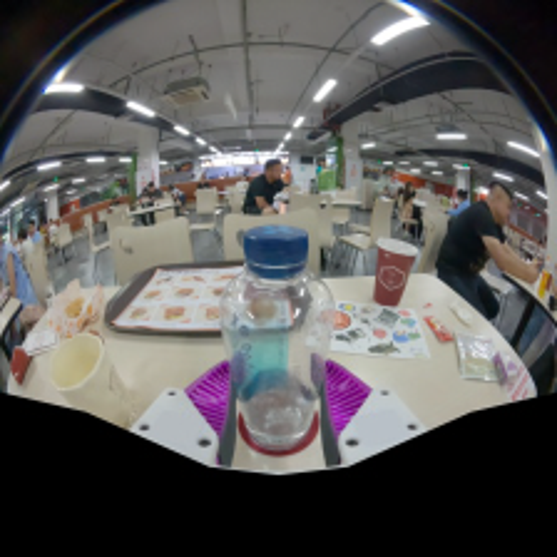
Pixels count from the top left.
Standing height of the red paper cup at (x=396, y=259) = 120 mm
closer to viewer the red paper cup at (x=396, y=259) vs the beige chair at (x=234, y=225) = the red paper cup
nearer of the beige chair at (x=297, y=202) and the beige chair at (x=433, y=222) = the beige chair at (x=433, y=222)
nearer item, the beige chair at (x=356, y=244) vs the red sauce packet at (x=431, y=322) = the red sauce packet
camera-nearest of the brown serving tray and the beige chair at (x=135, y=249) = the brown serving tray
